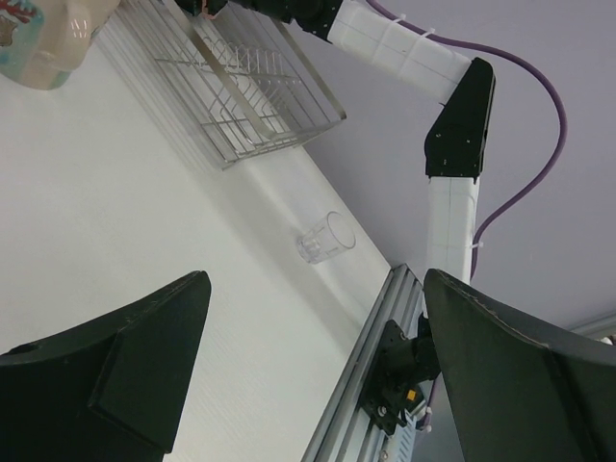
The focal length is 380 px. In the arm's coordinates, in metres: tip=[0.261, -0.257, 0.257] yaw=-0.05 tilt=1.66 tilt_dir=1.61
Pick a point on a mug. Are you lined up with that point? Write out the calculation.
Mug: at (45, 34)
Spot straight below the gripper: (88, 434)
Offset right in the picture ~ -0.191 m
Offset up in the picture ~ 0.261 m
Picture right, in the arm's axes = (cos(yaw), sin(yaw)) = (cos(-0.05), sin(-0.05)) = (0.999, -0.050)
Picture up, in the arm's axes = (-sin(yaw), cos(yaw)) = (0.050, 0.999)
Move = offset right * picture right + offset up * picture up = -0.191 * (0.999, -0.050) + 0.261 * (0.050, 0.999) = (-0.178, 0.270) m
New position = tip + move = (0.261, -0.257) + (-0.178, 0.270) = (0.083, 0.013) m
Distance to move = sqrt((-0.178)**2 + 0.270**2) = 0.323 m
Lined up (within 0.02 m)? 0.323 >= 0.02, so no
